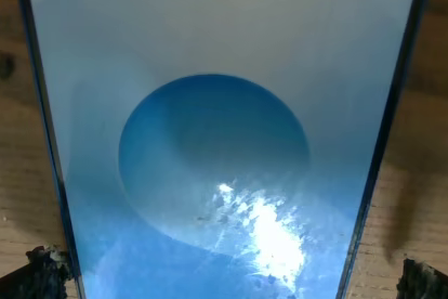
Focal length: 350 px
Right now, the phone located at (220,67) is 6 centimeters from the gripper tips.
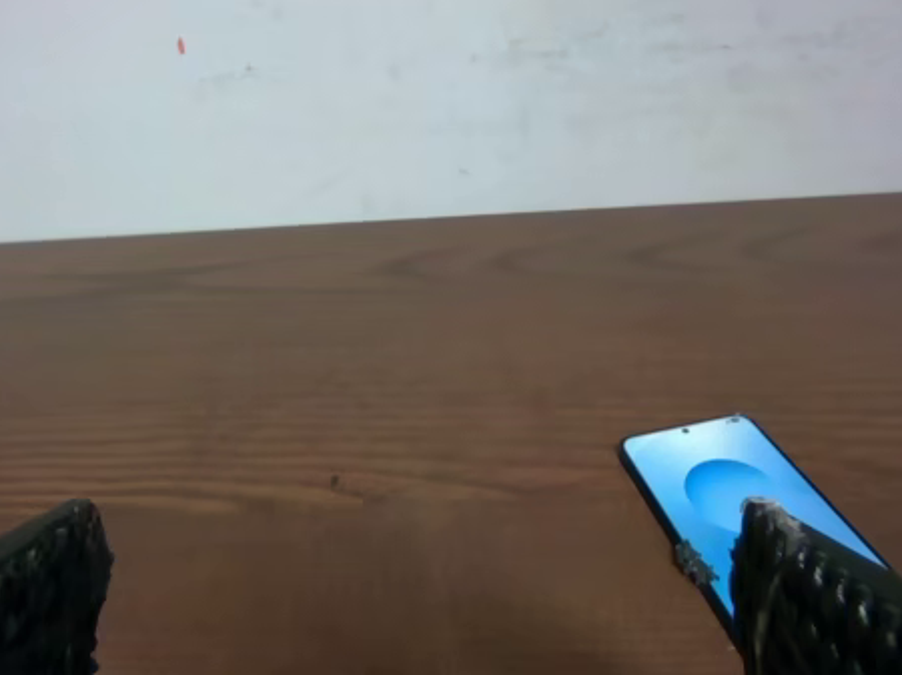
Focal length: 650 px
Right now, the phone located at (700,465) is 26 centimeters from the gripper tips.
